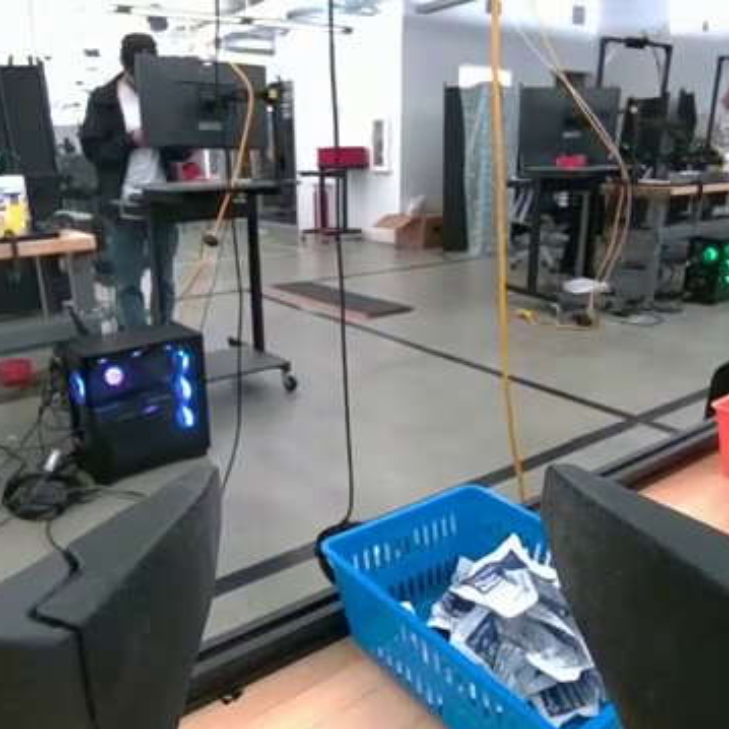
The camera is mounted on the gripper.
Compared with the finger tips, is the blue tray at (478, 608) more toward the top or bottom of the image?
bottom
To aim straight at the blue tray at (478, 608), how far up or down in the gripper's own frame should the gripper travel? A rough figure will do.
154 millimeters down
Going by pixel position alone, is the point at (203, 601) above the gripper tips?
no
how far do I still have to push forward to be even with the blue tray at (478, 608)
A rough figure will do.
155 millimeters
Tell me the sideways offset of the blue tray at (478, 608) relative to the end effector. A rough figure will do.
64 millimeters to the right
